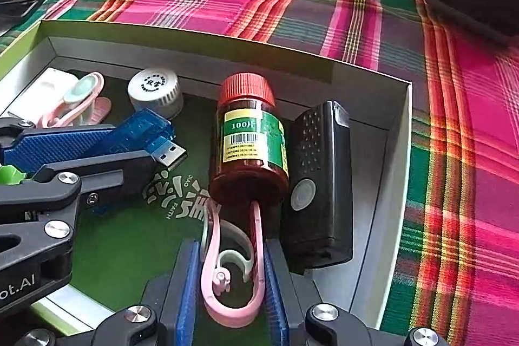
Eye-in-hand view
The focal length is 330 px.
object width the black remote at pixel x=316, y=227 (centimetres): 2.4
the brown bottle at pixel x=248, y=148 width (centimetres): 2.8
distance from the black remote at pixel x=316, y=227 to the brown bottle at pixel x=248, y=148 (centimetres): 3.8
